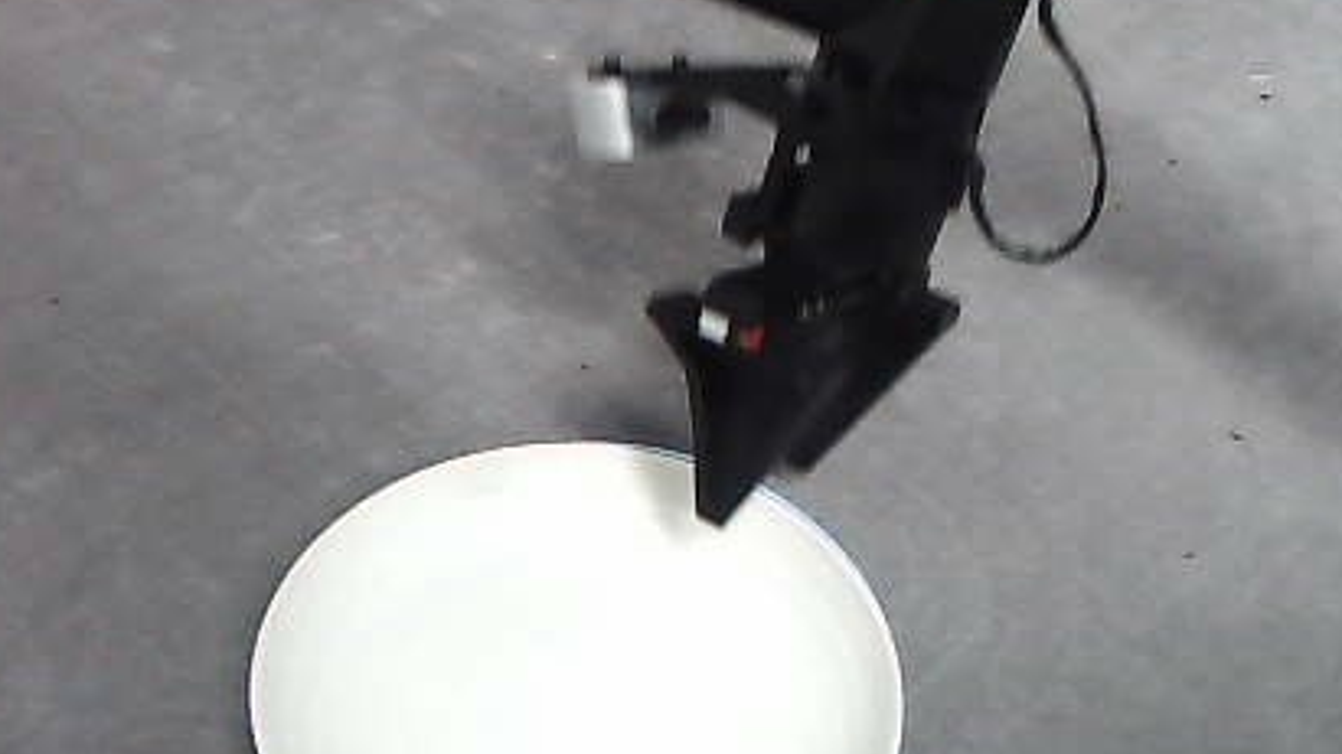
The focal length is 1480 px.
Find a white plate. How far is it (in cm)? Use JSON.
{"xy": [576, 722], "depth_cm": 49.0}
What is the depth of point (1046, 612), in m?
0.552
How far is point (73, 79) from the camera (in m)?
0.663
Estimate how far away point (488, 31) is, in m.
0.732
